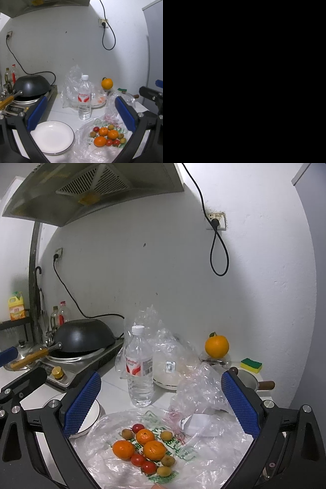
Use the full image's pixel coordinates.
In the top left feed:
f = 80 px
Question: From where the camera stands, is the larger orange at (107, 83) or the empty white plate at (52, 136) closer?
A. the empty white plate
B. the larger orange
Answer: A

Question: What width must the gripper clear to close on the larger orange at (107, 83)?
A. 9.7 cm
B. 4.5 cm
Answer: A

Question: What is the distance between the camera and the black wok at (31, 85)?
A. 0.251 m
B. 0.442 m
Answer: B

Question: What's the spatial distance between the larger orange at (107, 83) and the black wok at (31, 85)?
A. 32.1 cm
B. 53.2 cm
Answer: B

